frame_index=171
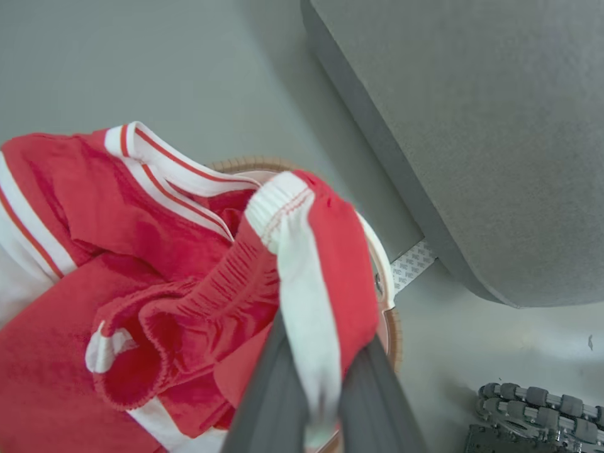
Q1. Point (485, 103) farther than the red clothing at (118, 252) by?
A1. Depth difference is 8.3 centimeters.

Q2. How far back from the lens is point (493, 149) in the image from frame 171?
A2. Around 29.2 centimeters.

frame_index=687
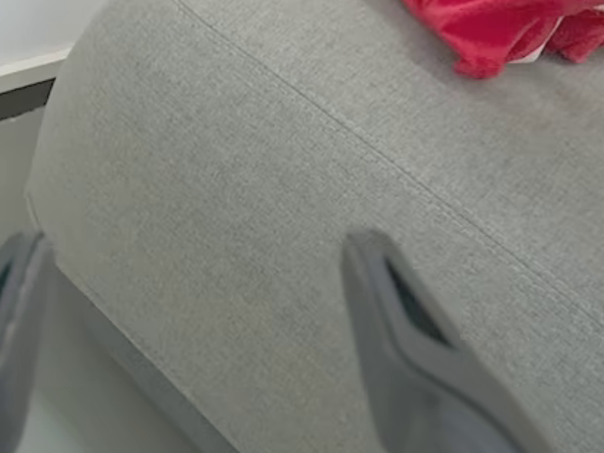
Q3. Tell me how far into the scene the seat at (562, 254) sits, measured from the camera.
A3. Estimated at 37.6 centimeters.

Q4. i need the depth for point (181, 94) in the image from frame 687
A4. 41.1 centimeters, roughly.

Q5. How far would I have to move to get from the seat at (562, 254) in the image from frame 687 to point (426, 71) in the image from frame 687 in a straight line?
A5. approx 12.4 centimeters

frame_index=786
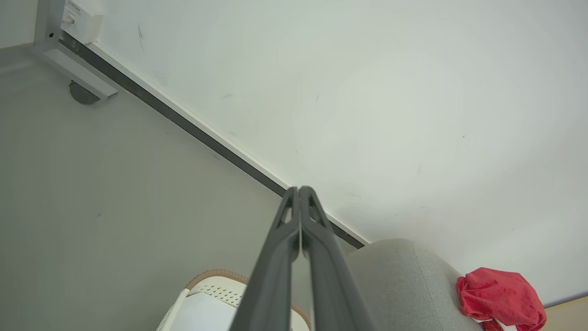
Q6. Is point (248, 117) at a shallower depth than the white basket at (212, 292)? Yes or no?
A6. no

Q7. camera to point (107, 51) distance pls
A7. Close to 61.4 centimeters.

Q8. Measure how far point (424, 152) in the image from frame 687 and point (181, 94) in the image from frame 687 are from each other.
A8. Around 13.9 centimeters, point to point.

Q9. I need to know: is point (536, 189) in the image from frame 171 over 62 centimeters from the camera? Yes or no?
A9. no

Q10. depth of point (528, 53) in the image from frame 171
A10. It's 25.3 centimeters away.

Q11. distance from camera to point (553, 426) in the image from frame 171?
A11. It's roughly 29.0 centimeters from the lens.

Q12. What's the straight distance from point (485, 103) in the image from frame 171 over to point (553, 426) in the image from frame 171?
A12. About 33.9 centimeters.

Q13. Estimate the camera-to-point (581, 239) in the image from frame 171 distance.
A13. 26.6 centimeters, roughly.

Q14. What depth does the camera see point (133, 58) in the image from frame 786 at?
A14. About 62.5 centimeters.

